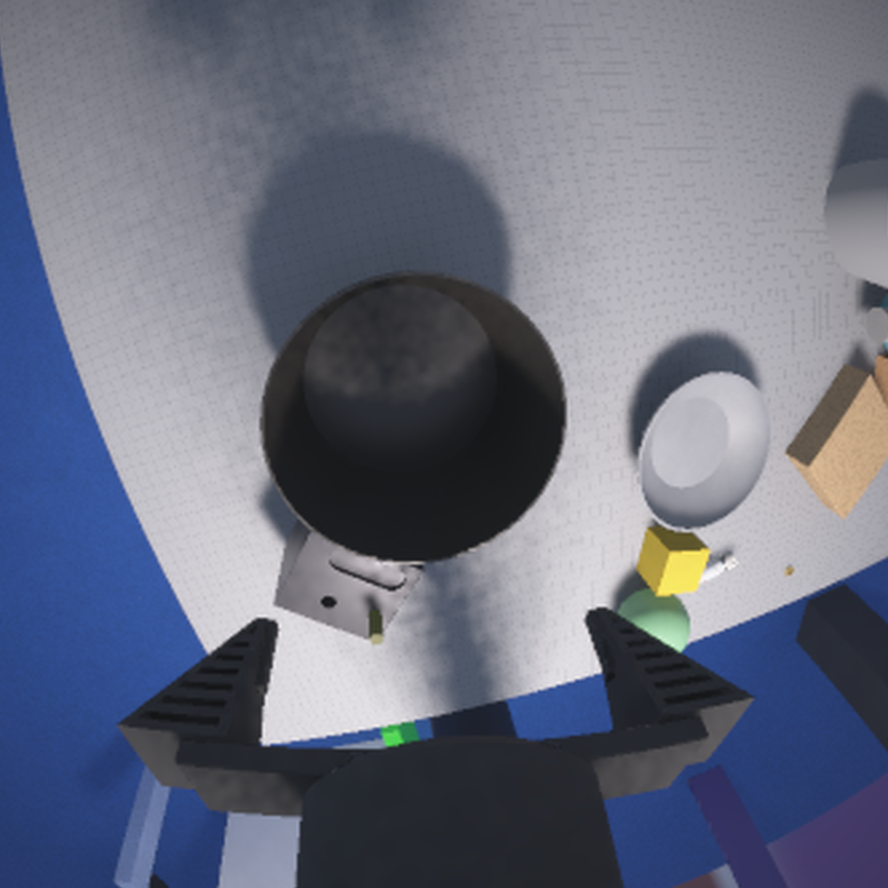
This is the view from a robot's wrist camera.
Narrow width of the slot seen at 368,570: 1.6 centimeters
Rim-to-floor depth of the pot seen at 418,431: 9.3 centimeters
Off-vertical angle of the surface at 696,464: 89°
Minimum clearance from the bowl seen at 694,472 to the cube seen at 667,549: 1.3 centimeters
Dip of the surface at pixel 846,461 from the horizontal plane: 0°
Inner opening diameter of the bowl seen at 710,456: 12.0 centimeters
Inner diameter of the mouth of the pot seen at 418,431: 14.4 centimeters
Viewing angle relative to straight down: 23°
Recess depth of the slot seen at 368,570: 0.5 centimeters
